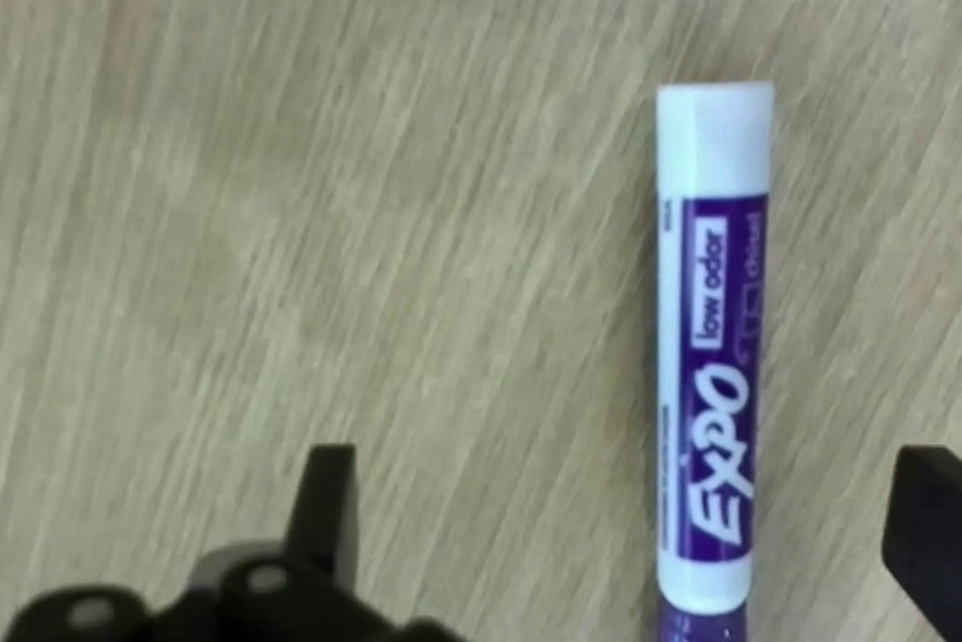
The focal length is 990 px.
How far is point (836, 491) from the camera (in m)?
0.19
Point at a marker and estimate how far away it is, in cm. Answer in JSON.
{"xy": [716, 116], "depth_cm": 15.3}
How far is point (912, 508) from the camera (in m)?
0.15
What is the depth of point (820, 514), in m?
0.19
